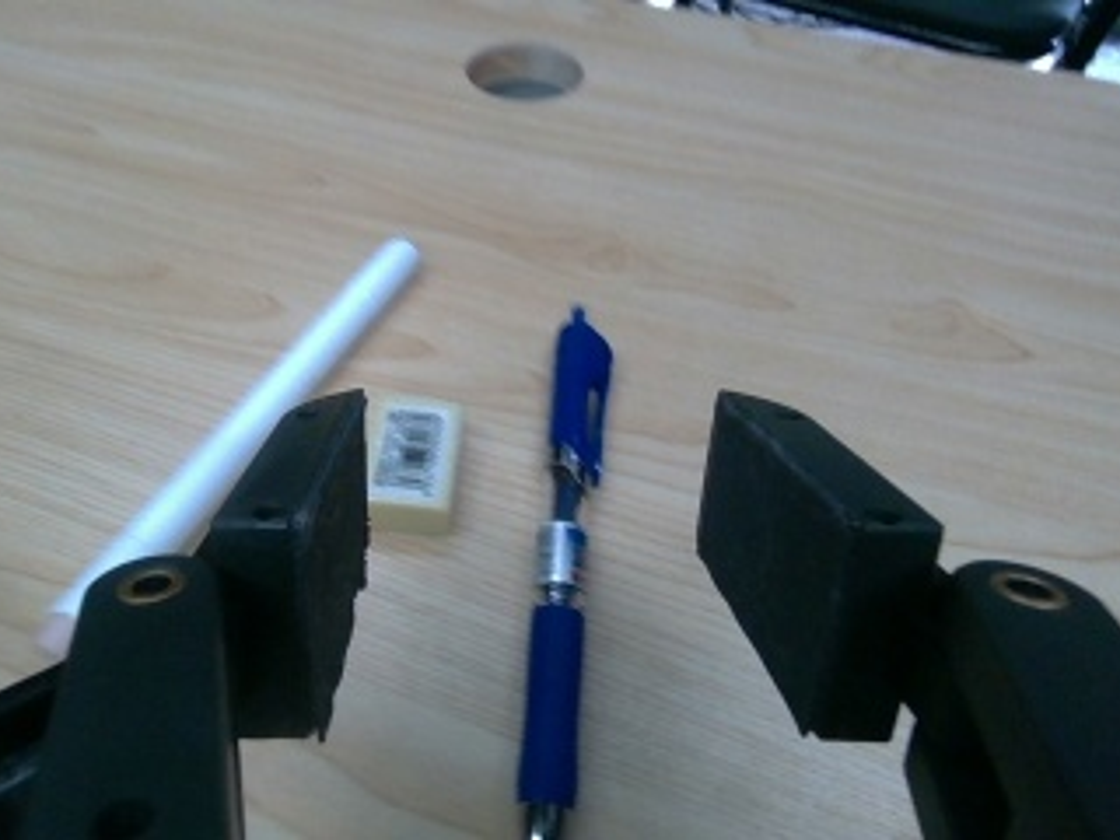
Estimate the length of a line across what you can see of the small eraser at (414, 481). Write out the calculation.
True span ≈ 3.4 cm
Edges: (414, 397), (414, 530)
Span in the image = 530 − 397 = 133 px
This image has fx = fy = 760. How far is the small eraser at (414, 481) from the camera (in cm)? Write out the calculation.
Distance = focal length × true span ÷ span in the image = 760 × 3.4 ÷ 133 = 19.4 cm
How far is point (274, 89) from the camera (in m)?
0.312
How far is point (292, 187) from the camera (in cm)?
27.0
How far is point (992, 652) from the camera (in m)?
0.061
